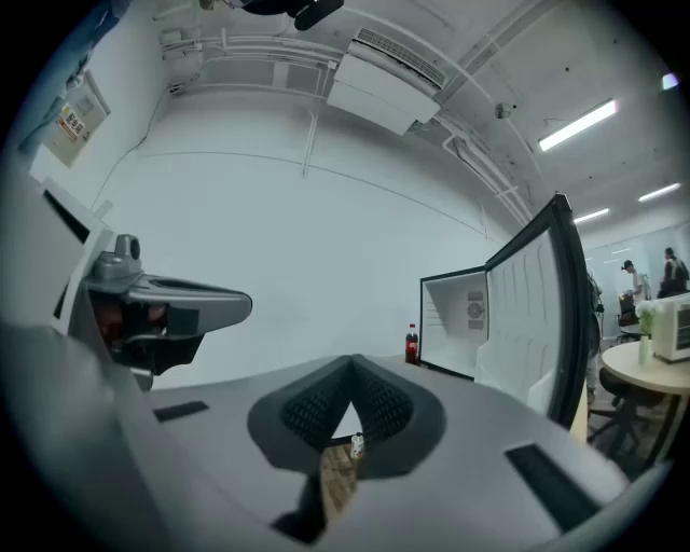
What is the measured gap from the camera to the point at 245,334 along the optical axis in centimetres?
84.2

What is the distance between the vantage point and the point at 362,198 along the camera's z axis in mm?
1271

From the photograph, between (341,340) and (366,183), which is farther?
(366,183)

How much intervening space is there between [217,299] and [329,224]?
1.103 m

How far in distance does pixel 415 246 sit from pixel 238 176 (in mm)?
1549

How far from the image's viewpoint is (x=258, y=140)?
101.7 cm

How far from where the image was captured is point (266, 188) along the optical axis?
3.304 ft

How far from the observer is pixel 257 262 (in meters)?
0.933

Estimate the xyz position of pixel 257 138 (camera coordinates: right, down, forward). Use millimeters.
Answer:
(-759, -1135, 1016)

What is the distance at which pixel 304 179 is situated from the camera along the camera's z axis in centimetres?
111.1

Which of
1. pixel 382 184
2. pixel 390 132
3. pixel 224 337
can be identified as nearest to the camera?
pixel 224 337

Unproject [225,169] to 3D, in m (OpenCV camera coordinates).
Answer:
(-0.901, -0.772, 0.908)

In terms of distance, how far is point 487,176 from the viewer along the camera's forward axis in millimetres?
1637

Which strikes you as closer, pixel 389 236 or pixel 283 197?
pixel 283 197

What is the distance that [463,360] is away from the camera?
705 millimetres

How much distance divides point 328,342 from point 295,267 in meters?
0.527

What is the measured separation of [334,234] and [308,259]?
262 mm

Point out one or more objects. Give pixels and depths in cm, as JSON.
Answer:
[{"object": "fridge", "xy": [457, 322], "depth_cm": 78.3}, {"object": "dark bottle", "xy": [410, 344], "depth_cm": 71.1}, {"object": "white wall", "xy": [271, 237], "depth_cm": 98.2}]
